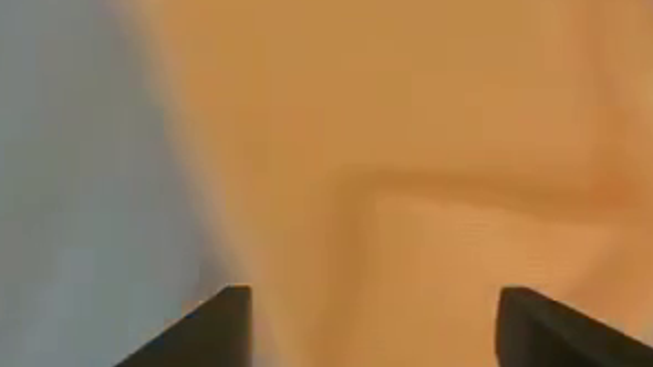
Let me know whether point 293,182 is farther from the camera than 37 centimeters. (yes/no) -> No.
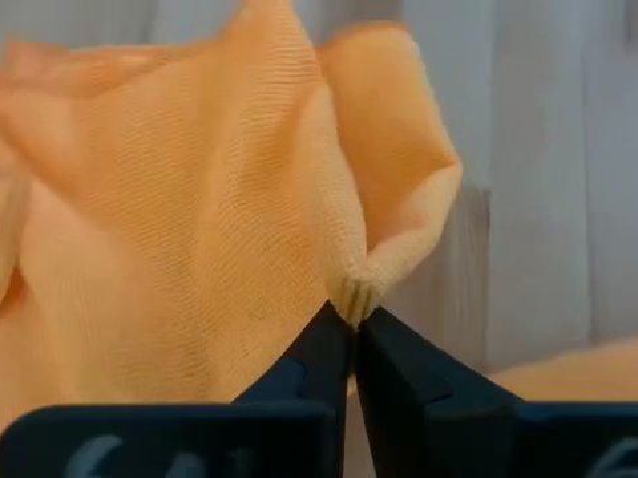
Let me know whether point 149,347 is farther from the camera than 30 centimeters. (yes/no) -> No.
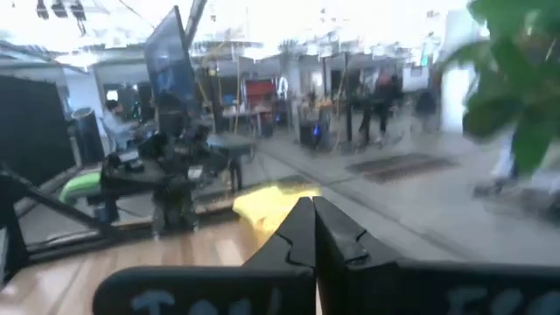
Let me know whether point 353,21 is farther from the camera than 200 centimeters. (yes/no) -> Yes.
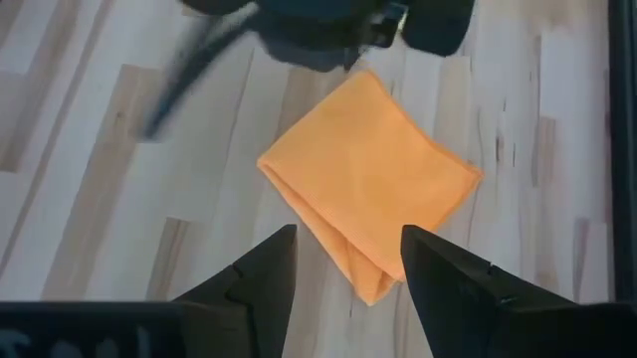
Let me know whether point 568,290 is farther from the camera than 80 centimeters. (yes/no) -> No.
